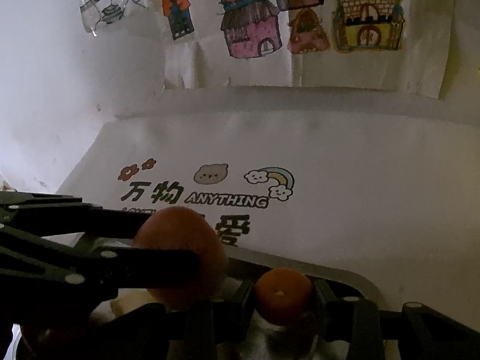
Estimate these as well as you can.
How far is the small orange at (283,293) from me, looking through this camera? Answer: 12.7cm.
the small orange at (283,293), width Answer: 2.6cm.
